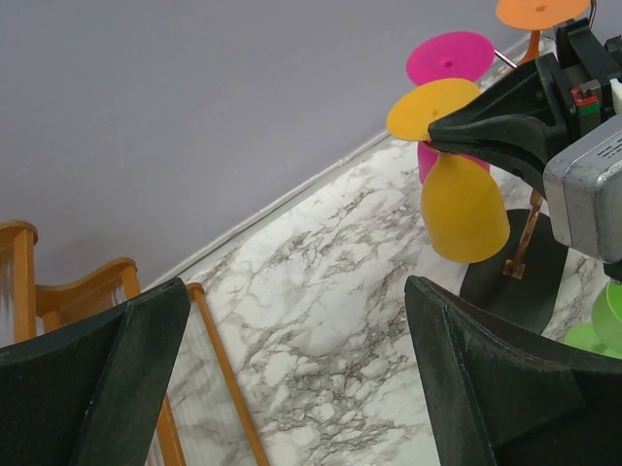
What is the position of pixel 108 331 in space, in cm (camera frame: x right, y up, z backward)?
(-5.0, -2.3, -9.2)

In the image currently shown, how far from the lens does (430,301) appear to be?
12.1cm

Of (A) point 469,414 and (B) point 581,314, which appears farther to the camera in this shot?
(B) point 581,314

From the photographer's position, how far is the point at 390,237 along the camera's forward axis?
651mm

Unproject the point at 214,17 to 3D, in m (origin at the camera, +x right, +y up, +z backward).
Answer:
(-0.132, 0.289, -0.495)

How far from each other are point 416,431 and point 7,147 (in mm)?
627

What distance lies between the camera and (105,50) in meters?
0.455

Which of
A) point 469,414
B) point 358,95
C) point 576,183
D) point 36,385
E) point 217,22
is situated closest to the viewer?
point 36,385

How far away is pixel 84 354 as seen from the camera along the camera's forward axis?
3.17 inches

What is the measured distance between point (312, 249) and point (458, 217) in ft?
1.206

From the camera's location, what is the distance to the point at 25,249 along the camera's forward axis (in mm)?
425

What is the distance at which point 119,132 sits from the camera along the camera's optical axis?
0.526m

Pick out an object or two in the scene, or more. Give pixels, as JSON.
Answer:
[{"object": "yellow wine glass", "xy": [466, 209]}, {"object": "wine glass rack", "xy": [526, 243]}]

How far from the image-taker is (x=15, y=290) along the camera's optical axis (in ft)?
1.295

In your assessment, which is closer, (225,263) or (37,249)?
(37,249)

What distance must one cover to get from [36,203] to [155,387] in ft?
1.779

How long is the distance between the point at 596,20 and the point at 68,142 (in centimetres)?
97.2

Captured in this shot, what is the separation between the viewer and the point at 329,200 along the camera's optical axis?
0.731 m
